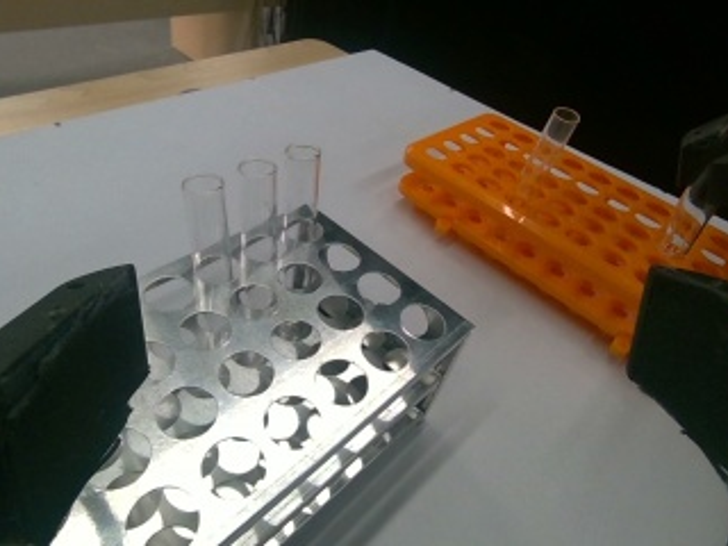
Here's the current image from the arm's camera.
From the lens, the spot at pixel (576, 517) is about 9.2 inches away.
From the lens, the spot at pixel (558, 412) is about 10.8 inches away.
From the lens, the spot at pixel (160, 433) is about 5.7 inches away.
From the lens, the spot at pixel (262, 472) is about 5.7 inches away.
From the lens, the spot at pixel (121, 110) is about 16.3 inches away.
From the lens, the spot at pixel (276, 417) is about 6.2 inches away.
